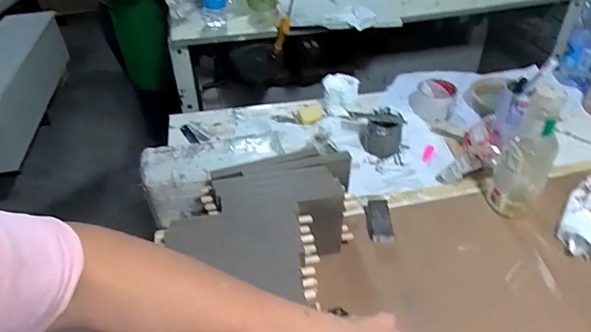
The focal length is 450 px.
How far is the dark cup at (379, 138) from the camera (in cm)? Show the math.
Endpoints: (360, 138), (401, 138)
Physical size ≈ 7.6 cm
Size in the image = 401 − 360 = 41 px
Depth = focal length × physical size / size in the image = 450 × 7.6 / 41 = 83.4 cm
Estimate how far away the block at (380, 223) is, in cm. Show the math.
Endpoints: (374, 200), (383, 242)
Physical size ≈ 6.5 cm
Size in the image = √((383 − 374)² + (242 − 200)²) = 43 px
Depth = focal length × physical size / size in the image = 450 × 6.5 / 43 = 68.0 cm
